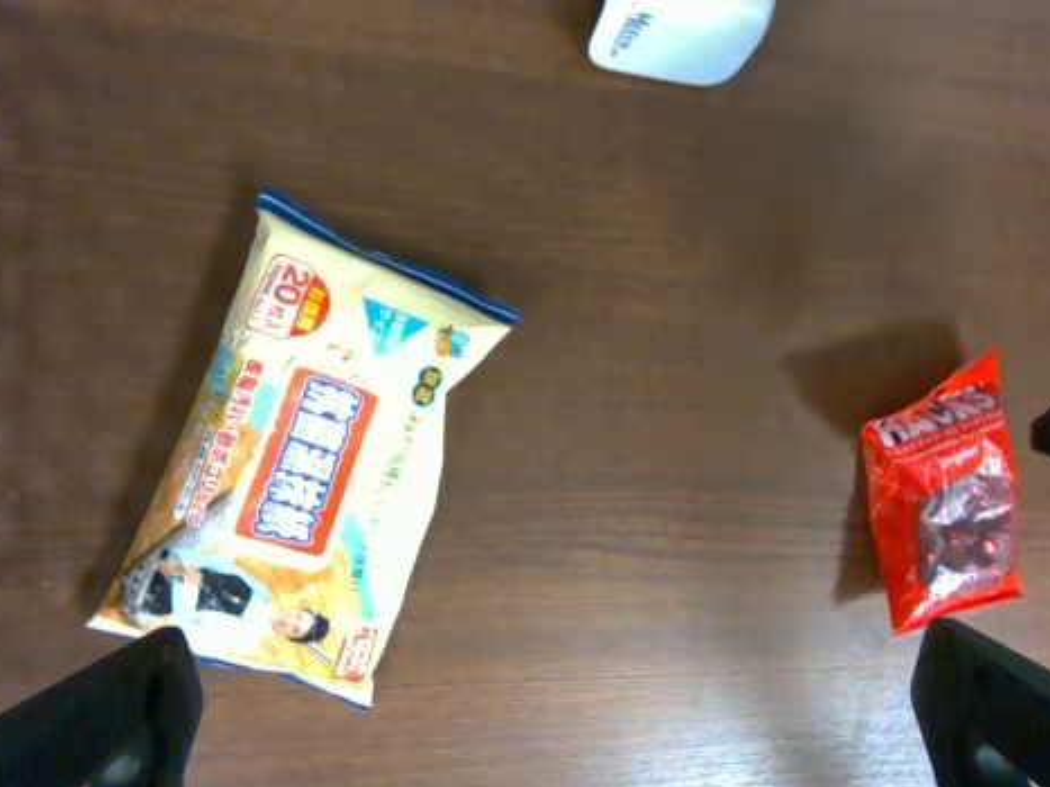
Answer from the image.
At its longest, the red crinkly plastic snack packet measures roughly 0.13 m.
In reality, the red crinkly plastic snack packet is 0.09 m wide.
